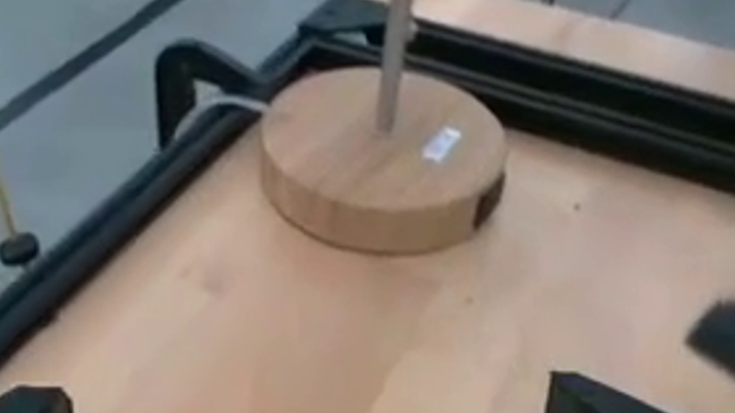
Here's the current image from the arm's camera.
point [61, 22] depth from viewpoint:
221 centimetres
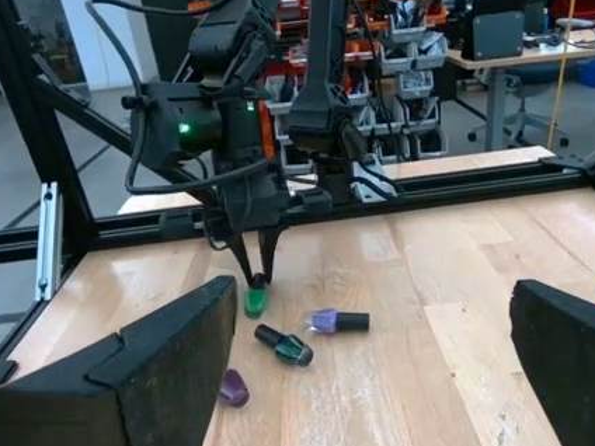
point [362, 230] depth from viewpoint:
59 centimetres
